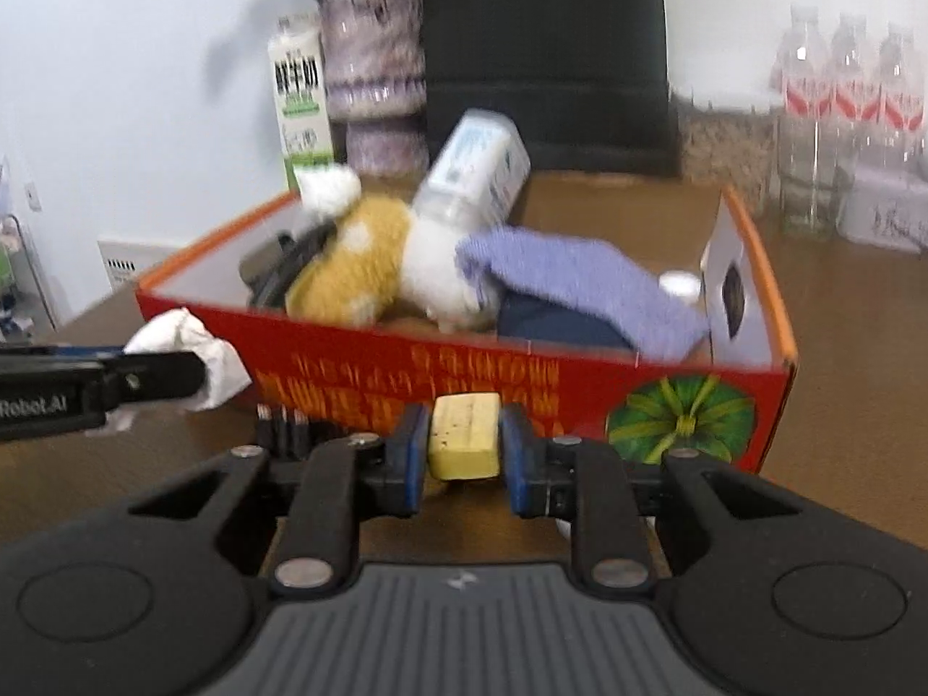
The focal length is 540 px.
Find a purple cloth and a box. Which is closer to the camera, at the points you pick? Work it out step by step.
Purple cloth: at (590, 277), depth ≈ 29.3 cm
Box: at (718, 400), depth ≈ 17.9 cm
Compare the depths: 17.9 < 29.3
Answer: box
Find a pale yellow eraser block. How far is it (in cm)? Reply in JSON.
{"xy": [465, 460], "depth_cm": 11.9}
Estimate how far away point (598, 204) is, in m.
0.390
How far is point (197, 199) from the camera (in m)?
0.922
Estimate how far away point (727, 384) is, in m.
0.175
